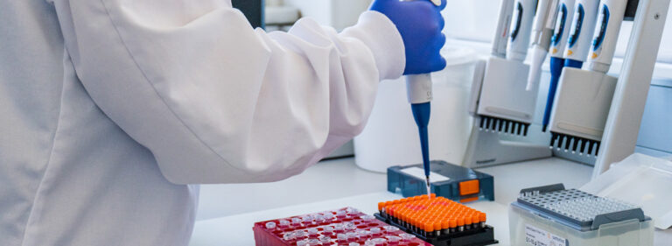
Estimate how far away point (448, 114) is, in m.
1.237
